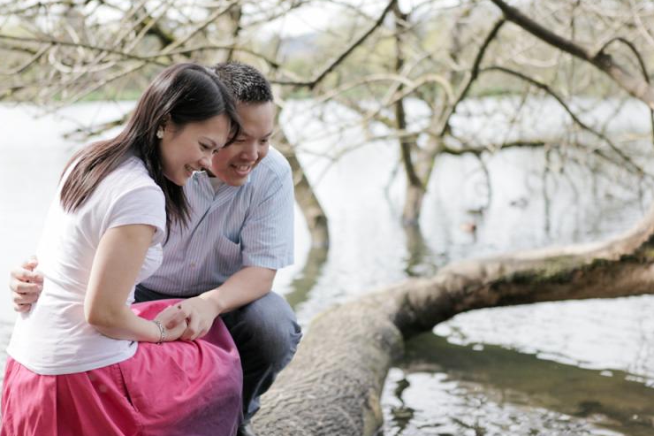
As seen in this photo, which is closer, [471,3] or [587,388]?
[587,388]

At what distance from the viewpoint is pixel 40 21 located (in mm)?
7260

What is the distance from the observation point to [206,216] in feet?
9.70

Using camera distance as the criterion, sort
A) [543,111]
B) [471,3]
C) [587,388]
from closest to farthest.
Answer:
[587,388], [471,3], [543,111]

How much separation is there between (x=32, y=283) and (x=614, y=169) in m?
10.6

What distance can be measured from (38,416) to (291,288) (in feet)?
17.7

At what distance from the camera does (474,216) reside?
36.7 feet

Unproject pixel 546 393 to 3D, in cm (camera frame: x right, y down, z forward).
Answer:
(118, 94, 480)

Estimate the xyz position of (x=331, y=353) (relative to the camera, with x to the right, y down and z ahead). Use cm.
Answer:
(3, 71, 470)

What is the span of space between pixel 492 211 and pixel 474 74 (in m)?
5.26

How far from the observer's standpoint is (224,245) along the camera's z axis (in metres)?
2.97

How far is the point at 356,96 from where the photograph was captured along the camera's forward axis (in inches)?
478

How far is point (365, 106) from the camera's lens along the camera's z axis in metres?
11.8

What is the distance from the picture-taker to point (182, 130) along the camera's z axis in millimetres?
2328

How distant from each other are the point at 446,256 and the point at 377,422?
483 cm

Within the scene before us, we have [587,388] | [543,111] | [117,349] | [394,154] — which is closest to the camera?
[117,349]

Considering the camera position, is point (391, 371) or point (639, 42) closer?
point (391, 371)

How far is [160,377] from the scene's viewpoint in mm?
2456

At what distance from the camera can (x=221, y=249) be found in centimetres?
298

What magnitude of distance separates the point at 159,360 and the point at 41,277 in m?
0.39

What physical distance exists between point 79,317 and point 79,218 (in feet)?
0.91

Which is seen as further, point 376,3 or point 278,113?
point 278,113

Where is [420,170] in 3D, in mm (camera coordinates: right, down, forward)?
(1133, -580, 10867)
